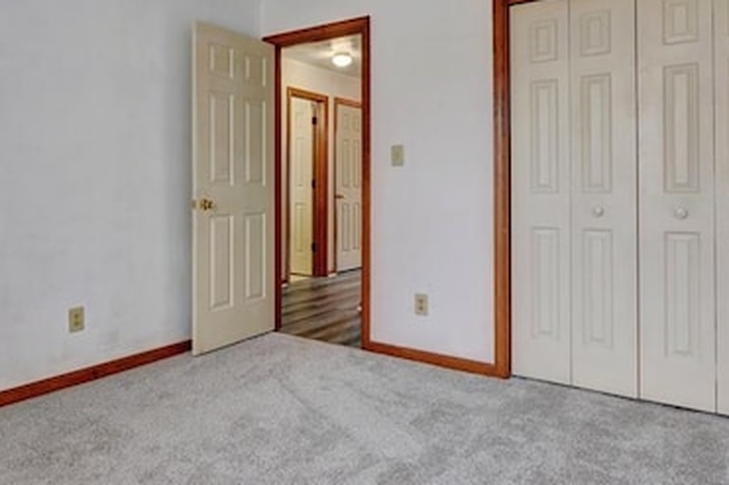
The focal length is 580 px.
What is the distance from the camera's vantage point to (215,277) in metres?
3.44

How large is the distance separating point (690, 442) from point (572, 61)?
1713 millimetres

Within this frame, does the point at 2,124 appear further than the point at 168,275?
No

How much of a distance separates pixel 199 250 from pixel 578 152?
6.90ft

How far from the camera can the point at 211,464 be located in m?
2.10

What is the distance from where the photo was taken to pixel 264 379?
9.86 ft

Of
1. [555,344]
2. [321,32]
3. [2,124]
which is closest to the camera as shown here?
[2,124]

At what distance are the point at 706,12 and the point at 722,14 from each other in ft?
0.19

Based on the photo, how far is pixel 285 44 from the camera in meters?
3.85

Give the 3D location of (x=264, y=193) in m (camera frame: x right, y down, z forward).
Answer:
(-0.69, -0.34, 3.84)

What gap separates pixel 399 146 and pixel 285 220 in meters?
2.80

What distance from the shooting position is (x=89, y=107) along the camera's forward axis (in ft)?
9.28

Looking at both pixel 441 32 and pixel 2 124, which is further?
pixel 441 32

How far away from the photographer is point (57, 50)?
265cm

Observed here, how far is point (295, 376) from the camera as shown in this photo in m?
3.08

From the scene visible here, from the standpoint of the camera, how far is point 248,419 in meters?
2.51

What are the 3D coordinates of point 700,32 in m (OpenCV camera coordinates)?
(1.44, -0.92, 2.57)

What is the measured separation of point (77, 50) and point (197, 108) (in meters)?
0.71

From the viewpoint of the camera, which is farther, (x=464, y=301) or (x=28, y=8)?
(x=464, y=301)

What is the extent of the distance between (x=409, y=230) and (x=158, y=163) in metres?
1.51

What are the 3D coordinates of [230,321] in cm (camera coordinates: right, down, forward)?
(-84, 47, 360)

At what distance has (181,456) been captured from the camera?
2153mm

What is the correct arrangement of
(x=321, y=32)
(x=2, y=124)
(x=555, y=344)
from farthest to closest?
(x=321, y=32)
(x=555, y=344)
(x=2, y=124)
